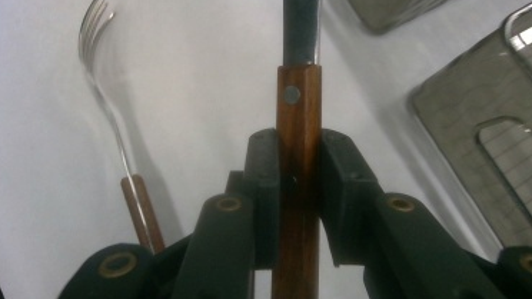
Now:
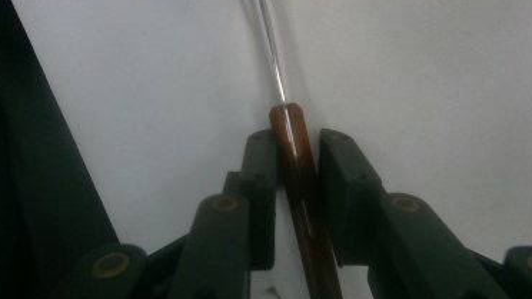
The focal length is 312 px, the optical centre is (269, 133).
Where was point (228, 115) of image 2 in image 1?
[92, 194]
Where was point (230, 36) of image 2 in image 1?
[92, 143]
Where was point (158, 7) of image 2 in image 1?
[43, 131]
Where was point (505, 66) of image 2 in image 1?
hidden
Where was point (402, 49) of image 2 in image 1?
[203, 137]
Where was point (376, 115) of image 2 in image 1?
[192, 180]
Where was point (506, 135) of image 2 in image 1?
hidden
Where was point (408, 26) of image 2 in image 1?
[204, 124]
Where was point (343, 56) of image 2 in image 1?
[166, 146]
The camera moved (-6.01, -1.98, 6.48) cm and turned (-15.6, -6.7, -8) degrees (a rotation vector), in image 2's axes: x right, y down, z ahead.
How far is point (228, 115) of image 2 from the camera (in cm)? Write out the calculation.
Same point in image 1: (92, 194)
Lens distortion: small
Corrected for the turn = (92, 194) rotated by (15.6, 6.7, 8) degrees = (138, 86)
Disparity in x = 138 - 228 = -90 px
Pixels from centre = 138 - 269 = -131 px
Depth = (focal length * move right - pixels from centre * move ahead) / disparity = (312 * (-6.01) - (-131) * 6.48) / (-90) = (-1875.12 - (-848.88)) / (-90) = -1026.24 / (-90) = 11.4 cm
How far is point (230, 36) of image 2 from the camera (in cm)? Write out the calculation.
Same point in image 1: (92, 143)
Lens distortion: small
Corrected for the turn = (92, 143) rotated by (15.6, 6.7, 8) degrees = (138, 36)
Disparity in x = 138 - 230 = -92 px
Pixels from centre = 138 - 269 = -131 px
Depth = (focal length * move right - pixels from centre * move ahead) / disparity = (312 * (-6.01) - (-131) * 6.48) / (-92) = (-1875.12 - (-848.88)) / (-92) = -1026.24 / (-92) = 11.2 cm
